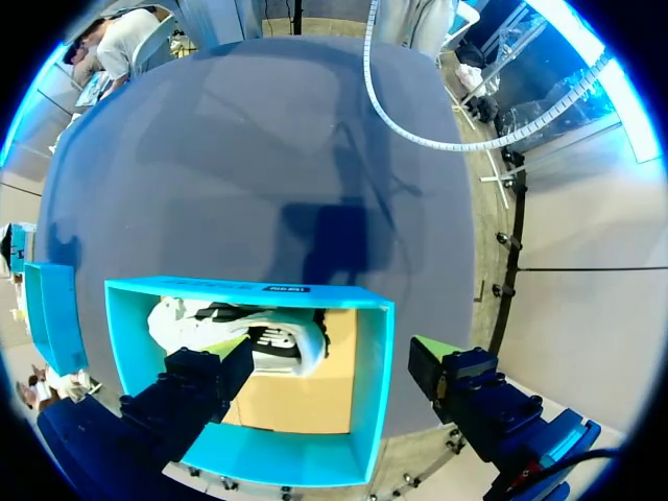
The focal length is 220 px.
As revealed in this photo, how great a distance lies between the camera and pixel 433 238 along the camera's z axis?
36.4 centimetres

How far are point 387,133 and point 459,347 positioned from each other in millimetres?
442

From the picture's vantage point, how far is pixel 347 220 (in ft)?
1.151

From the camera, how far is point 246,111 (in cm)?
34.4

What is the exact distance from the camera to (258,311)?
0.280 metres

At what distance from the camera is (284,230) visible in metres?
0.341

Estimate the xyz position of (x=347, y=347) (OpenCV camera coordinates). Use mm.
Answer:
(24, 149, 337)

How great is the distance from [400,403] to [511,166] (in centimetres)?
199.8

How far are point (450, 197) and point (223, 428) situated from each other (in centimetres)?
63.3

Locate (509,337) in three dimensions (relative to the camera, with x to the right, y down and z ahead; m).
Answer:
(1.168, 0.542, 1.029)

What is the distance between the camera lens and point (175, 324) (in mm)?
250

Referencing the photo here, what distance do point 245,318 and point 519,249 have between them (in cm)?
167.4

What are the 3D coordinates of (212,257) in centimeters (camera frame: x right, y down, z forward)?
(-19.9, 0.3, 32.8)

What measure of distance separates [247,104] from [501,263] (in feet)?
5.571

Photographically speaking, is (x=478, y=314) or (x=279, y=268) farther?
(x=478, y=314)

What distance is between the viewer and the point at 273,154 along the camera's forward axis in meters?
0.345

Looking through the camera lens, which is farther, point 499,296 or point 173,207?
point 499,296

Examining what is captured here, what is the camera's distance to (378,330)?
0.233m

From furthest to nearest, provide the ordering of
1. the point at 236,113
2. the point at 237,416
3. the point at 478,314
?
the point at 478,314 → the point at 236,113 → the point at 237,416

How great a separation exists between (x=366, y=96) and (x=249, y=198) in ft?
1.034

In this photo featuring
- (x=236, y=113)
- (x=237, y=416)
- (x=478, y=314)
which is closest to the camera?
(x=237, y=416)

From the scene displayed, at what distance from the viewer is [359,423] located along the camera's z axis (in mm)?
277
